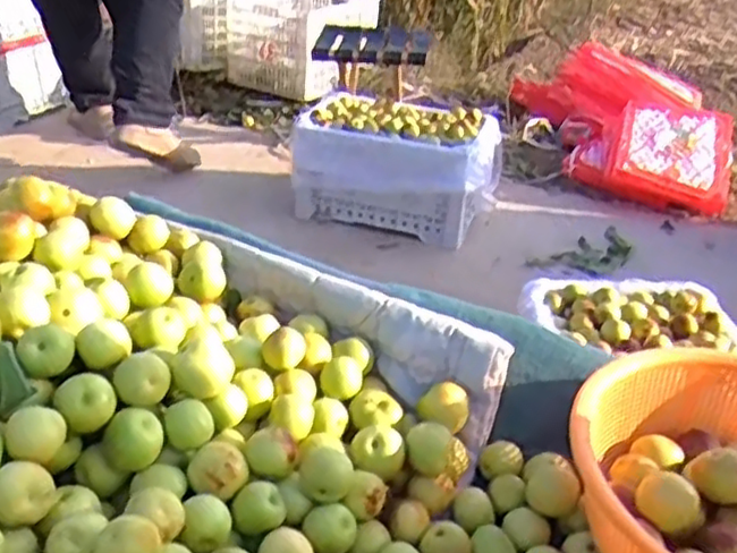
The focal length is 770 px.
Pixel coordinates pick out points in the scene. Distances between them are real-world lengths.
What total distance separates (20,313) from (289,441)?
0.679 ft

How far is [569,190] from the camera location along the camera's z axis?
7.347ft

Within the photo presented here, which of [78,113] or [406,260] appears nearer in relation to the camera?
[406,260]

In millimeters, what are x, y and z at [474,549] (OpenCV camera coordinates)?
(76, 196, 556)

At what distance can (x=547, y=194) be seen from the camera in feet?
7.410

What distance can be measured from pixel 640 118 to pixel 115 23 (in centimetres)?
151.5

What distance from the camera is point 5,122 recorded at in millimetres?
2467

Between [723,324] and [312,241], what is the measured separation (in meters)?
1.071

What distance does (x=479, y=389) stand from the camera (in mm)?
644

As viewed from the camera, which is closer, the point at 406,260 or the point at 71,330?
the point at 71,330

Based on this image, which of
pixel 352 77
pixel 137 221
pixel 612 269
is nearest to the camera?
pixel 137 221

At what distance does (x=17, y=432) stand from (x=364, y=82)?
2.265m

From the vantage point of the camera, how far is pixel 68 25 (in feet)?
7.135

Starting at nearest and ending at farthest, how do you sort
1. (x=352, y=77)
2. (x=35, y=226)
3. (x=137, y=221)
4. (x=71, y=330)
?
(x=71, y=330), (x=35, y=226), (x=137, y=221), (x=352, y=77)

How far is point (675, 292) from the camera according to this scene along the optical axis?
1.196 m

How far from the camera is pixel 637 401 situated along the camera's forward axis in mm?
629

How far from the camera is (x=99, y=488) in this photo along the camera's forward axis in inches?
20.32

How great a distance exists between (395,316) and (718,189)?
177.5 cm

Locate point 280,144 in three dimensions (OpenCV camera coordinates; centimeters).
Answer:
(-28.2, -42.4, 248.2)

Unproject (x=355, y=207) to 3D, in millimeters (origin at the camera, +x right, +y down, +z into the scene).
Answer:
(-33, -172, 1937)

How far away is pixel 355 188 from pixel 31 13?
50.80 inches

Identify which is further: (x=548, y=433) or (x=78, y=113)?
(x=78, y=113)

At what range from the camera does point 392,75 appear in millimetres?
2506
